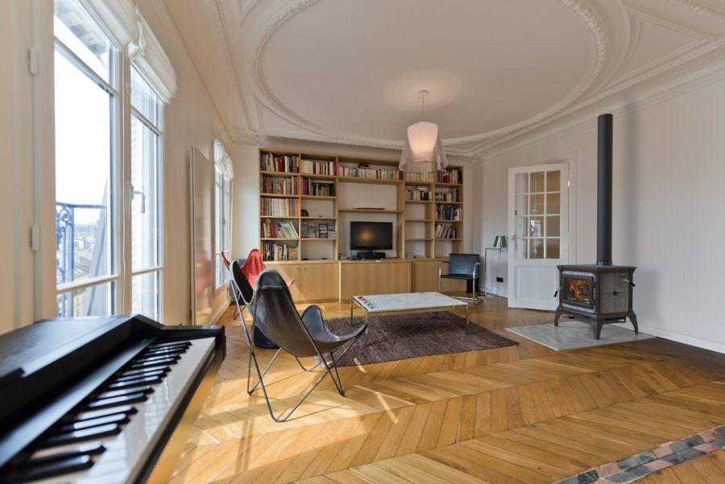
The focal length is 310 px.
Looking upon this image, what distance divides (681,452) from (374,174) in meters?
4.62

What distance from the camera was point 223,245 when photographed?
4.35 metres

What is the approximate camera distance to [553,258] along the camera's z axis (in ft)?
14.2

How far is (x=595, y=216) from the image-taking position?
390 centimetres

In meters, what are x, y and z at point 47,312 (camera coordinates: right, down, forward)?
(-1.07, 0.24, 1.04)

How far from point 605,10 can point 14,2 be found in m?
3.14

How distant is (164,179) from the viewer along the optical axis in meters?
2.13

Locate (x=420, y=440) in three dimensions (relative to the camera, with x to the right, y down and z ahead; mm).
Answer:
(295, 1014, 1568)

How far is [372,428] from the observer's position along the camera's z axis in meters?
1.66

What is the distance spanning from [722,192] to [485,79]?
233 centimetres

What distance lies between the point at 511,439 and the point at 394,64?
2876mm

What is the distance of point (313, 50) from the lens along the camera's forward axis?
8.35 feet

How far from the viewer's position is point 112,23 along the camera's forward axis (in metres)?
1.43

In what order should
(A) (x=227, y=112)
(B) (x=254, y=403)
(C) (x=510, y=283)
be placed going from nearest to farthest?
(B) (x=254, y=403)
(A) (x=227, y=112)
(C) (x=510, y=283)

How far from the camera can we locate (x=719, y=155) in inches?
108

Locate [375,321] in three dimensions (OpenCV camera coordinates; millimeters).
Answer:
(165, 988, 3799)

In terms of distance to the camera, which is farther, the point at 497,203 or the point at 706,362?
the point at 497,203

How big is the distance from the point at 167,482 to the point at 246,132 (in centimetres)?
464

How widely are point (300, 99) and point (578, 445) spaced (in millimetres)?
3713

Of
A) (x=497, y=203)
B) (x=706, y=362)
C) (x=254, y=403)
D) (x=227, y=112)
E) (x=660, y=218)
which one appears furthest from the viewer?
(x=497, y=203)

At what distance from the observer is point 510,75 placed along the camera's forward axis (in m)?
2.92

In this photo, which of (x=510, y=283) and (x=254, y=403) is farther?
(x=510, y=283)

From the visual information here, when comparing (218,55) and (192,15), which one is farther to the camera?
(218,55)
